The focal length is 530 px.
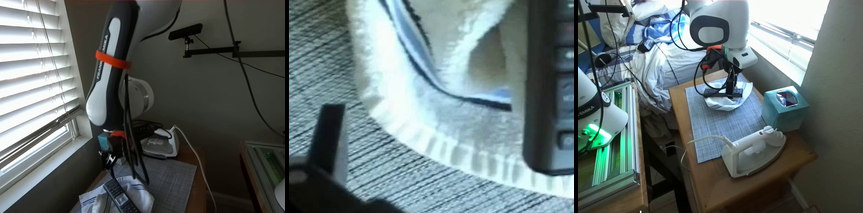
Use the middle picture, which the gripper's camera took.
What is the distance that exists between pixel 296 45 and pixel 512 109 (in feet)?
0.34

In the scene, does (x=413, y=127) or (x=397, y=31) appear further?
(x=413, y=127)

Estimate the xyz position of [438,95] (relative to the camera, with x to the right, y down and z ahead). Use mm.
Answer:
(3, -5, 237)

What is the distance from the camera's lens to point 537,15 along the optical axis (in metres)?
0.19

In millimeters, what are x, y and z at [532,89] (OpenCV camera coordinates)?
(38, -7, 204)

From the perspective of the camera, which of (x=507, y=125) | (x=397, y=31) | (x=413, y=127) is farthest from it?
(x=507, y=125)

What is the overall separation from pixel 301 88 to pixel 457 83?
0.08 m

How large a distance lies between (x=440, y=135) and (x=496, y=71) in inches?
1.51

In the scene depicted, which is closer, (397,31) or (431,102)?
(397,31)

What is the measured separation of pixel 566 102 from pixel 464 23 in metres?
0.05

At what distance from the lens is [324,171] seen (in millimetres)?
122

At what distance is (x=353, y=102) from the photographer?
0.26m

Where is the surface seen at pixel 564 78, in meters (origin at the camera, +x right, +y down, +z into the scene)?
(0.047, -0.010, 0.197)

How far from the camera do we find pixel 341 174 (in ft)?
0.46

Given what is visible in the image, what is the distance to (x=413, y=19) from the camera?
0.21m

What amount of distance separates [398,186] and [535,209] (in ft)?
0.24

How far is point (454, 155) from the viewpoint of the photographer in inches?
9.48

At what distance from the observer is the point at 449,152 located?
9.43 inches

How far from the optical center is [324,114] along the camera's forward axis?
0.479 feet

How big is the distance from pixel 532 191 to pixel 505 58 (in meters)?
0.09

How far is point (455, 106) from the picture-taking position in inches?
9.57

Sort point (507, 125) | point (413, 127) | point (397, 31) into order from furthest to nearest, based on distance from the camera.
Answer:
point (507, 125) > point (413, 127) > point (397, 31)
